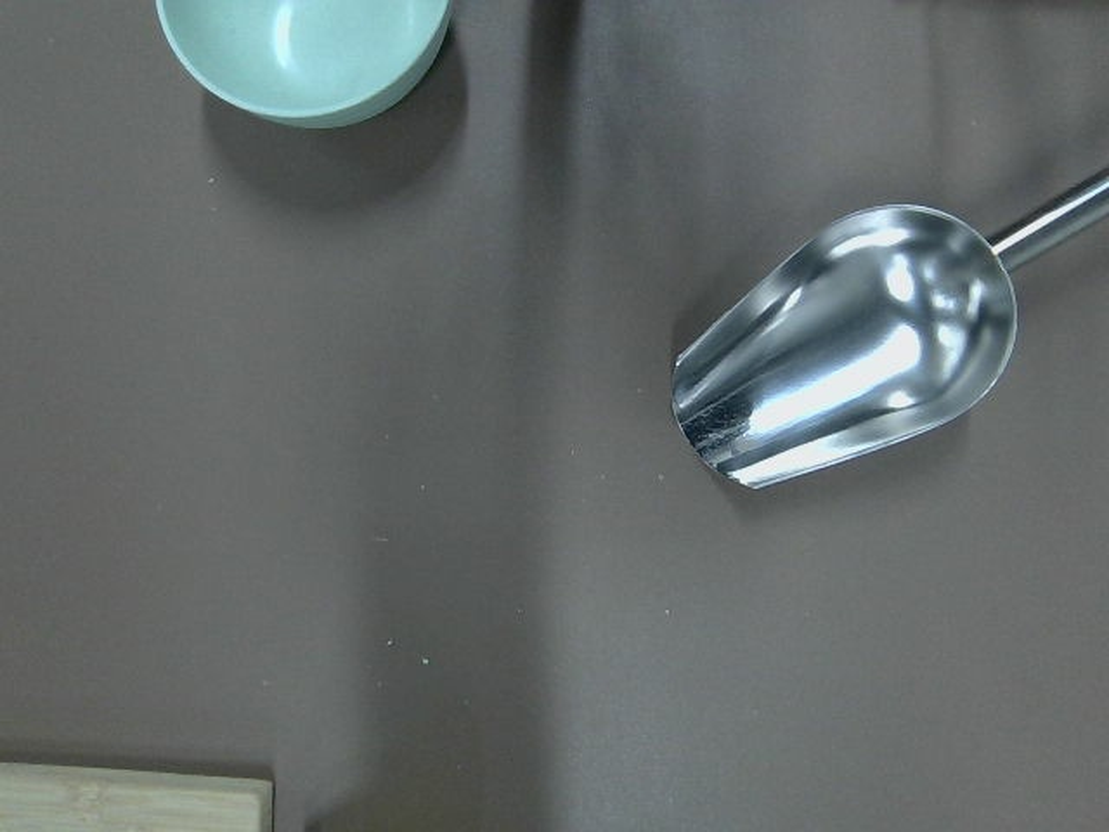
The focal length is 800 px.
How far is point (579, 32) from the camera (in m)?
0.400
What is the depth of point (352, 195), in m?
0.402
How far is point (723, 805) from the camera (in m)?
0.373
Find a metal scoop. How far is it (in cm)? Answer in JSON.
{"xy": [879, 330], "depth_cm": 35.5}
